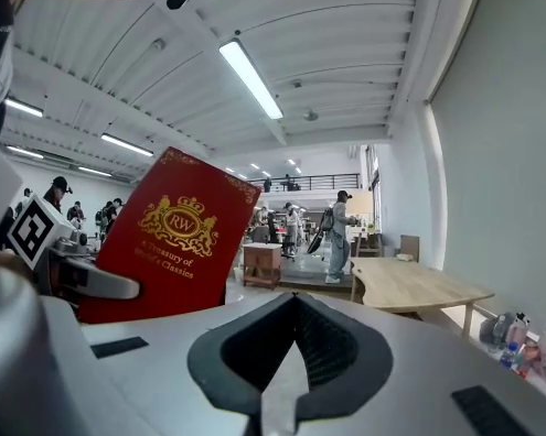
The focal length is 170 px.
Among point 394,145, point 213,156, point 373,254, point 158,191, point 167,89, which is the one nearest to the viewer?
point 158,191

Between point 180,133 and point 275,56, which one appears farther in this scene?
point 180,133

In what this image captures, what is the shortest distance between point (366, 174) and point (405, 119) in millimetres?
3287

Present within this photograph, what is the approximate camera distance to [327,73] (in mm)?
1500

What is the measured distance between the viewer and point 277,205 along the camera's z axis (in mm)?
5315

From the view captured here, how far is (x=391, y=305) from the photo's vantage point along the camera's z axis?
0.655 meters

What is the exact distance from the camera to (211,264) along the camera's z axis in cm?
21.5

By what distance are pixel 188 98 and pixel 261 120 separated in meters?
1.245

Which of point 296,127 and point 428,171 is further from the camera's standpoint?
point 296,127

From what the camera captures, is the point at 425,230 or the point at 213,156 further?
the point at 213,156

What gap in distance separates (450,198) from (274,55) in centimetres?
234.5

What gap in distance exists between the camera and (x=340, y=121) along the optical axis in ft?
8.056

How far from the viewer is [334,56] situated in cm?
125.0

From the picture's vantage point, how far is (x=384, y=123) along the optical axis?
228.2 cm

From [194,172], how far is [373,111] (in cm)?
292.7

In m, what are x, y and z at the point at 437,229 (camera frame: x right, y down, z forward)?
(1.640, 0.140, 1.224)

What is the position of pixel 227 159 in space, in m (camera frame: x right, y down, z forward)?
(-1.079, -1.370, 3.775)

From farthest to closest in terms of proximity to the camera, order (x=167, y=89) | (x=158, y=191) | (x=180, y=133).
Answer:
(x=180, y=133) → (x=167, y=89) → (x=158, y=191)

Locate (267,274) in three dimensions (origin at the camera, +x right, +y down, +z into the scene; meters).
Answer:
(-0.110, 1.014, 2.932)

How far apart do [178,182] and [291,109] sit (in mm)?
2631

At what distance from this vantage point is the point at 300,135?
9.739 feet

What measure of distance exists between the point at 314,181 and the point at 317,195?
497mm

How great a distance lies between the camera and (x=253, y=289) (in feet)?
9.477
